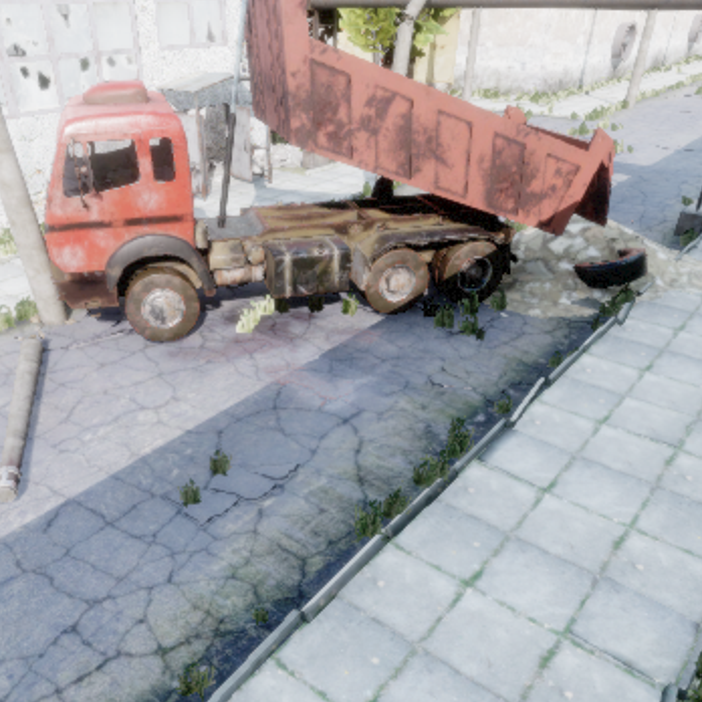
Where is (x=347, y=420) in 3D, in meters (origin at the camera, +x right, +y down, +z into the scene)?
(-0.08, 1.05, 9.41)

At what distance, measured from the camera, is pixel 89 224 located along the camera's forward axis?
999 cm

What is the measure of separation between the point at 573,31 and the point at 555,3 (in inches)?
957

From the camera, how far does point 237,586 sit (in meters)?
6.49

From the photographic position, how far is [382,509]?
303 inches

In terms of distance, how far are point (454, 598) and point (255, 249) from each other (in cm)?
717

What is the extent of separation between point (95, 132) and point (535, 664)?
8.95m

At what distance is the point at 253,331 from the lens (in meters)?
11.9

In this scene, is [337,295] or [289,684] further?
[337,295]

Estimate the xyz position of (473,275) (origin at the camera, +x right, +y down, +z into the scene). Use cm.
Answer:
(226, -137, 1287)

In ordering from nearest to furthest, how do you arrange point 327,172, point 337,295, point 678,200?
point 337,295 < point 678,200 < point 327,172

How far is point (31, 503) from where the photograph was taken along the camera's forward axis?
7461 mm

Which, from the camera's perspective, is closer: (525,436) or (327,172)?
(525,436)

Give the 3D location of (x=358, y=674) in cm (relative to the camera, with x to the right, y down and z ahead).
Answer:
(5, 298, 565)

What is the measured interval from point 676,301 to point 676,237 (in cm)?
449

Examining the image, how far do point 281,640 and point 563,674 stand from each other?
8.57ft

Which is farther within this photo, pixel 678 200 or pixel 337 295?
pixel 678 200

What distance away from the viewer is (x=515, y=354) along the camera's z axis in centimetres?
1147

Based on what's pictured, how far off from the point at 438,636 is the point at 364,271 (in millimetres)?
7307

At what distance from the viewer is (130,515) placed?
290 inches

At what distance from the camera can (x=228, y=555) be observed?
22.6ft

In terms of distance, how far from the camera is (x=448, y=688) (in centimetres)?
559

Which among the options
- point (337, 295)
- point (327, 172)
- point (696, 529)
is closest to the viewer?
point (696, 529)
